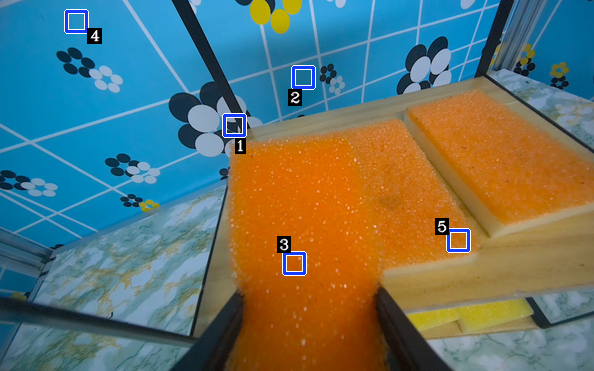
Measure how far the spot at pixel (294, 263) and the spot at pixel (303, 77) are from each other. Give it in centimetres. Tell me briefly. Looks like 41 cm.
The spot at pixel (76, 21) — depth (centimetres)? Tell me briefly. Maybe 28 cm.
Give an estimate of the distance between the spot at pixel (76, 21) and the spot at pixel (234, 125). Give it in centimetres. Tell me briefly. About 24 cm, straight-line.
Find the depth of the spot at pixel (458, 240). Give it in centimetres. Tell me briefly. Looks like 11 cm.
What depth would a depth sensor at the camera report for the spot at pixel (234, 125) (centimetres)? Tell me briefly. The depth is 44 cm.
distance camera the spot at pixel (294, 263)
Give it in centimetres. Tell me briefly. 9 cm or so.
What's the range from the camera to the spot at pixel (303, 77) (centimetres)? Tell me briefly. 43 cm, roughly.
